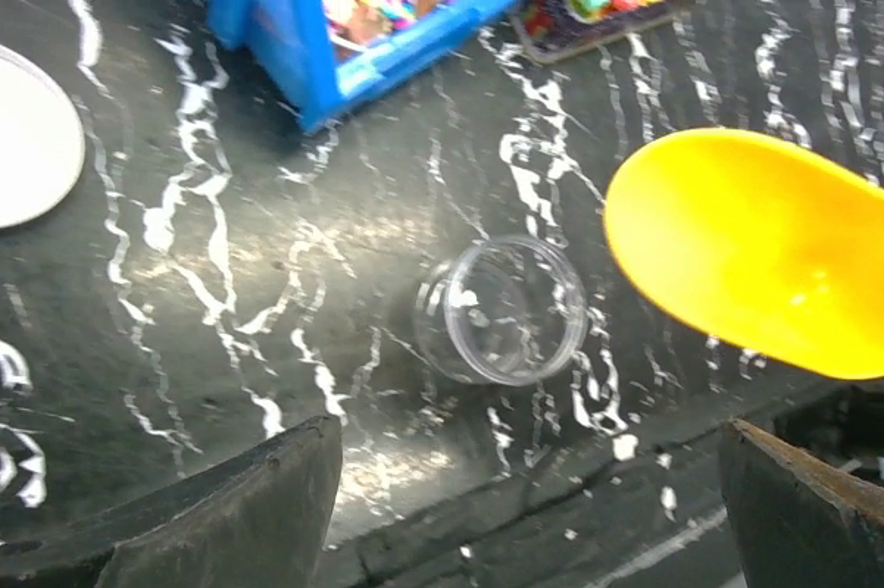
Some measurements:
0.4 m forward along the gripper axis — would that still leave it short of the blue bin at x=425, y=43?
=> no
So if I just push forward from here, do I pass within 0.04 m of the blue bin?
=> no
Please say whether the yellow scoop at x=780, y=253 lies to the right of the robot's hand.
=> yes
